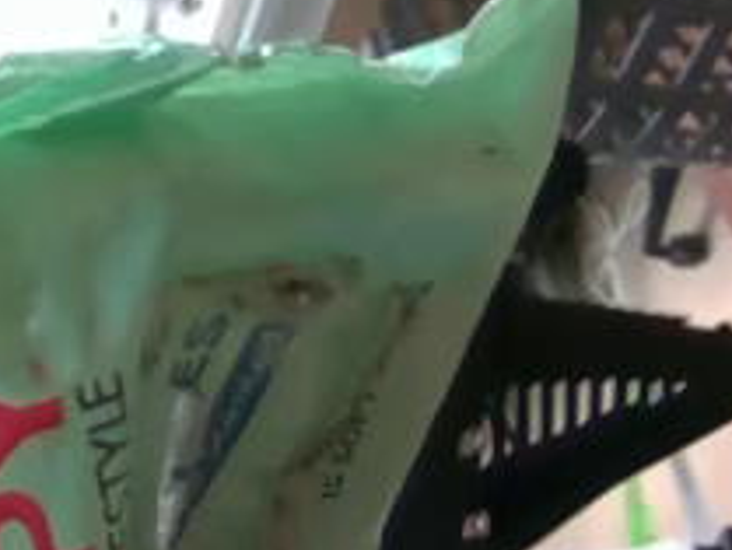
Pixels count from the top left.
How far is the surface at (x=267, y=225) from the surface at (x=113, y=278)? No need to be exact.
2 cm.
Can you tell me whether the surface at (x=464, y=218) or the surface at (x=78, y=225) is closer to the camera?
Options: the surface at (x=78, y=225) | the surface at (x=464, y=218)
the surface at (x=78, y=225)
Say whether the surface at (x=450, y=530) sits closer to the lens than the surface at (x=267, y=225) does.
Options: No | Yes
No
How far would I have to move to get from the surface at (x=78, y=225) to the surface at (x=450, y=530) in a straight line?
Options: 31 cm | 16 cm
16 cm
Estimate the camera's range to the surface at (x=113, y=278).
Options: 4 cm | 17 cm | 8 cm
8 cm
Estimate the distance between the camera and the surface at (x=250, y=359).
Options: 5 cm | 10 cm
10 cm
